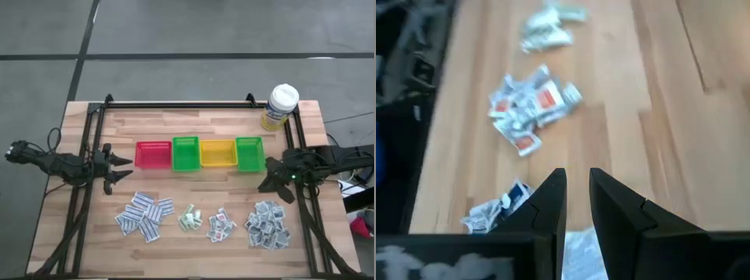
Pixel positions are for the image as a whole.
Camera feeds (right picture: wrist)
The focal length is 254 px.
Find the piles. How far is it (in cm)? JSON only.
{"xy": [532, 104], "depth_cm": 28.5}
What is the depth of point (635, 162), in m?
0.223
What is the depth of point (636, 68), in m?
0.256
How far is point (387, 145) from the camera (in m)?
0.842
